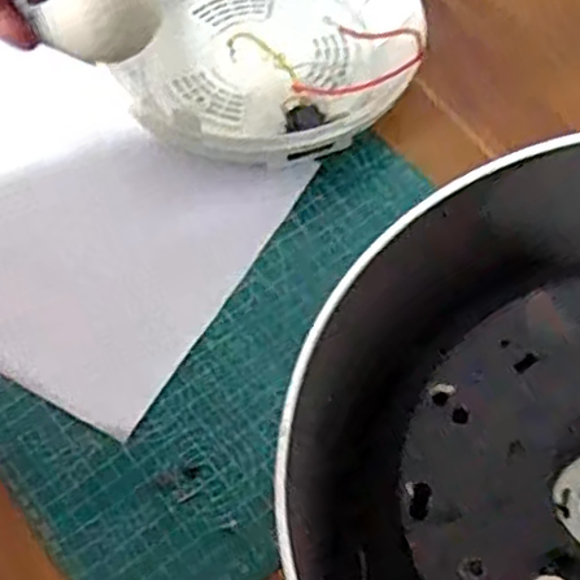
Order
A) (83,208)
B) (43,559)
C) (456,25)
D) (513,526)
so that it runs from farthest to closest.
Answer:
(456,25)
(83,208)
(43,559)
(513,526)

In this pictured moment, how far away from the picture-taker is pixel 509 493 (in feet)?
0.79

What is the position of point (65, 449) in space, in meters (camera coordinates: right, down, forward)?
(-0.116, 0.082, 0.409)

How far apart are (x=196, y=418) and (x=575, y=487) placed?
0.22m

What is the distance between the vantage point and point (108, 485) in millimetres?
400

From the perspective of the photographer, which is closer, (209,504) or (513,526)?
(513,526)

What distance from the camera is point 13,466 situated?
1.319 feet

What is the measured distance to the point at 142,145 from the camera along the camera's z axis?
1.628 feet

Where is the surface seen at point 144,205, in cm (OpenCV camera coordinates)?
(-9.2, -5.3, 51.8)

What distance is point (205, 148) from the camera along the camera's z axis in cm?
48.1

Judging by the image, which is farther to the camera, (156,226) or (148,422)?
(156,226)

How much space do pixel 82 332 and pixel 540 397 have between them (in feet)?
1.17

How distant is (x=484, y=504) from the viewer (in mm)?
240

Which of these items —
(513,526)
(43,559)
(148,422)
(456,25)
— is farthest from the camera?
(456,25)

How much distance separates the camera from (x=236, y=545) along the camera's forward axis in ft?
1.26

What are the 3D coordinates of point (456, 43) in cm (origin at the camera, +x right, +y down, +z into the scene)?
(11.7, -17.4, 60.3)

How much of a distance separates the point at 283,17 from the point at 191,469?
324 millimetres

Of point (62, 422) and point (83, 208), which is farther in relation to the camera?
point (83, 208)

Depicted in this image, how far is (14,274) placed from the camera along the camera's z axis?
51.6 cm

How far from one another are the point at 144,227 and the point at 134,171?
0.04 m

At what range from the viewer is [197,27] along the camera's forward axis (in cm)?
55.9

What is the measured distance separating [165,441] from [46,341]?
16.3 cm

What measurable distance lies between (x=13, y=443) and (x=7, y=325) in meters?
0.14
